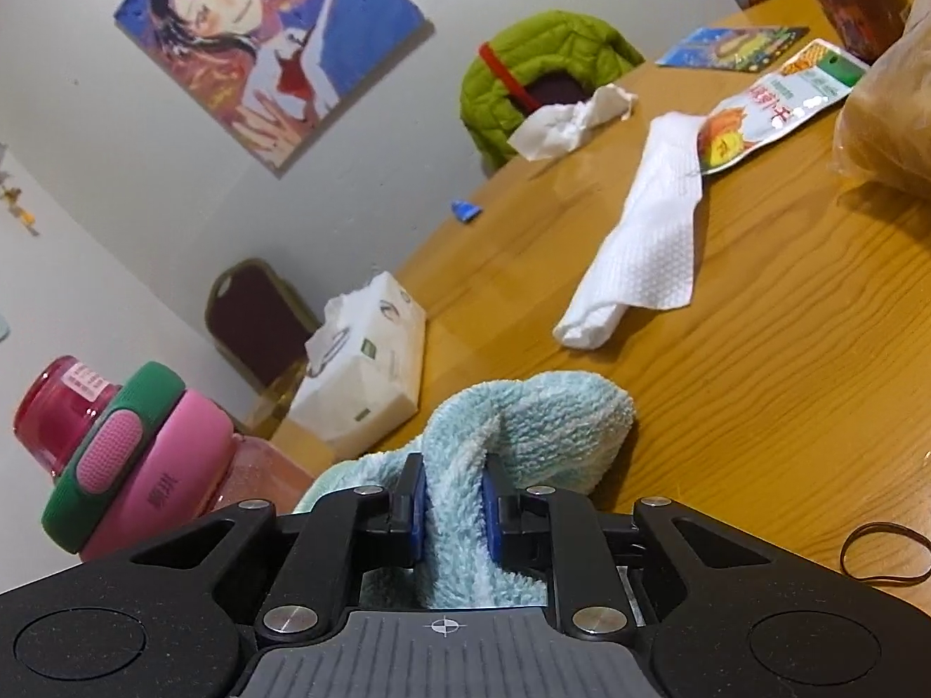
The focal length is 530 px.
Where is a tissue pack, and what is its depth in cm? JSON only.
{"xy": [359, 389], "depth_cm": 40.7}
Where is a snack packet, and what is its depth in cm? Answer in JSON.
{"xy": [819, 75], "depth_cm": 26.1}
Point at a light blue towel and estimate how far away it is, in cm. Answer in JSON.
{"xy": [558, 427], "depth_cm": 14.5}
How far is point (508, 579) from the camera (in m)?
0.10
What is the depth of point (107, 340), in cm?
179.4
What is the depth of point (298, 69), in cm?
172.3
